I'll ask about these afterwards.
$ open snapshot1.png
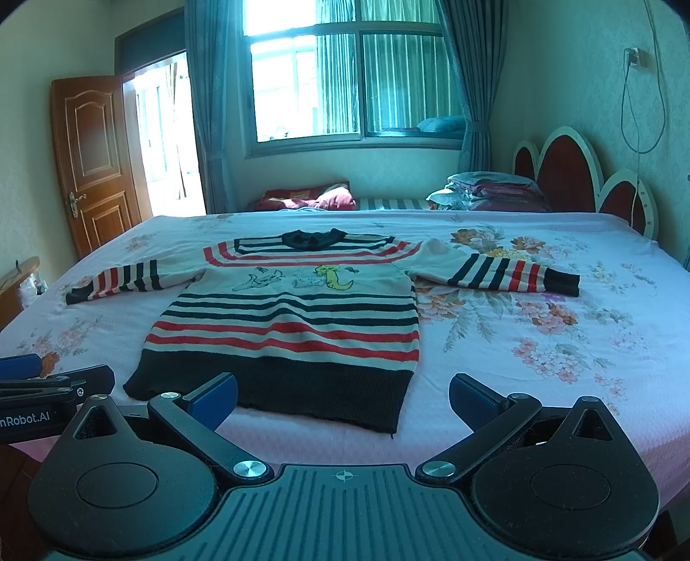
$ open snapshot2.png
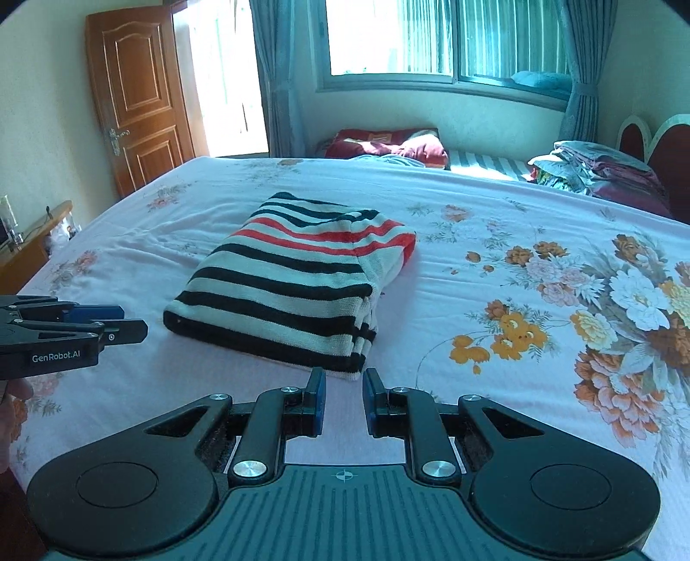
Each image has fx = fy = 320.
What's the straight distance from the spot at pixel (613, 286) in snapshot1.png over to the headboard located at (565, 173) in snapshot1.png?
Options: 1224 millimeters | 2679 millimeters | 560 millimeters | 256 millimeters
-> 1224 millimeters
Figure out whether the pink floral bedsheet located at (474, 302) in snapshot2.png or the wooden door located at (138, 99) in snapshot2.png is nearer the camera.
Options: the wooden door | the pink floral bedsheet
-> the pink floral bedsheet
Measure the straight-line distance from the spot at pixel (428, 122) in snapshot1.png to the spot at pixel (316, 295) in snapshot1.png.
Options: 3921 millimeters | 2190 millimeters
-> 2190 millimeters
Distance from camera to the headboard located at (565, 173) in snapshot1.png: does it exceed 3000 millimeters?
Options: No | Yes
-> No
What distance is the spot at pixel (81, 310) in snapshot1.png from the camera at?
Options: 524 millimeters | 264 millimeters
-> 524 millimeters
